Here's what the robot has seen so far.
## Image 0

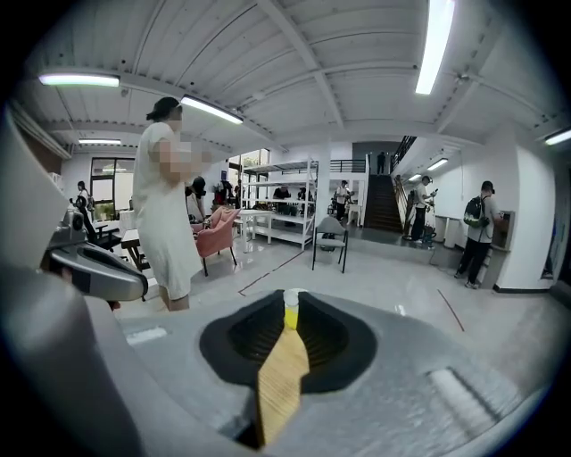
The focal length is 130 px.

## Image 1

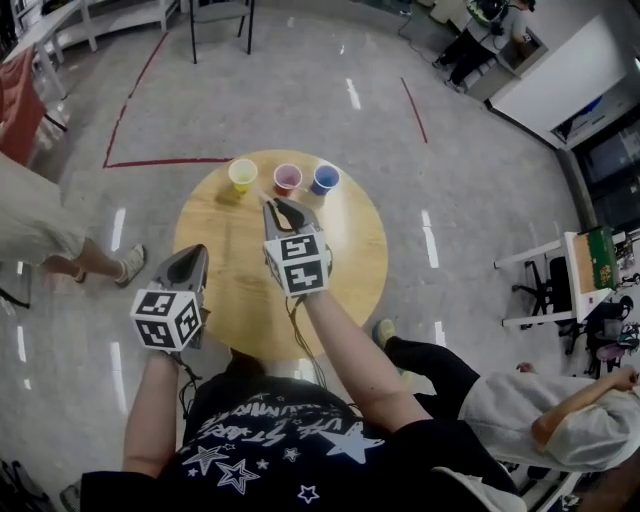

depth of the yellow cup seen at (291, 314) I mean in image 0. 0.26 meters.
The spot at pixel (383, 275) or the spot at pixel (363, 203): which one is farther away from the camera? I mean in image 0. The spot at pixel (363, 203).
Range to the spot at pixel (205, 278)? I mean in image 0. 1.57 meters.
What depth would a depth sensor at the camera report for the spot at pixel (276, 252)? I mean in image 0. 2.67 meters.
